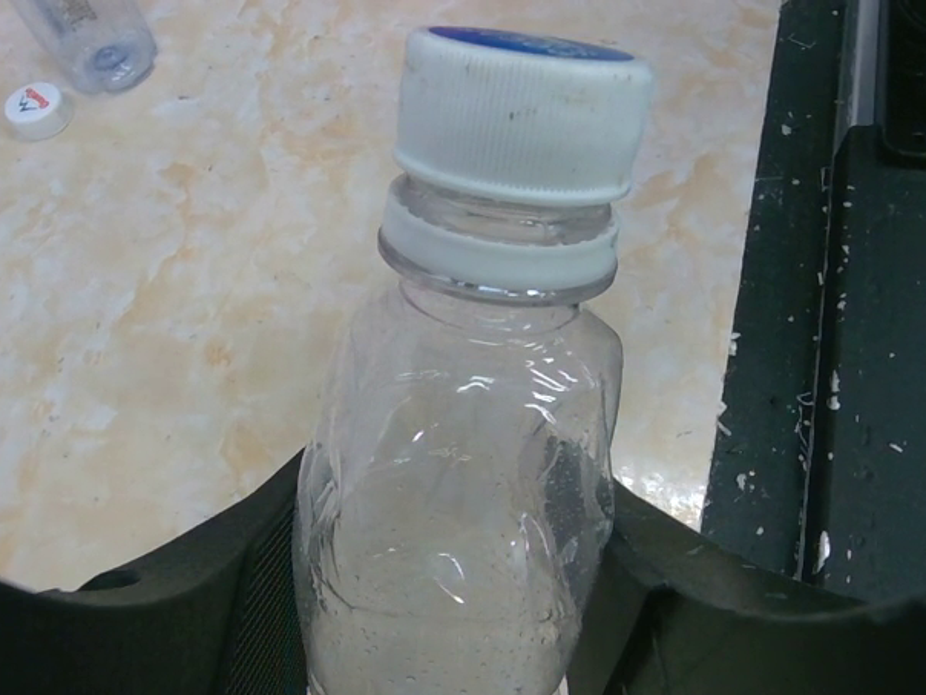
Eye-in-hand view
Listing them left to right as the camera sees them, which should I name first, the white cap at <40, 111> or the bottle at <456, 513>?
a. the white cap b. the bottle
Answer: a
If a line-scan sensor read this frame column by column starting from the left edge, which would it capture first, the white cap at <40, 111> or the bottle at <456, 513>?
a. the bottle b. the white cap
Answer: b
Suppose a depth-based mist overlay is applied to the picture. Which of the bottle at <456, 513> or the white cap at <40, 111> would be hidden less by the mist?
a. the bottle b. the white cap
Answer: a
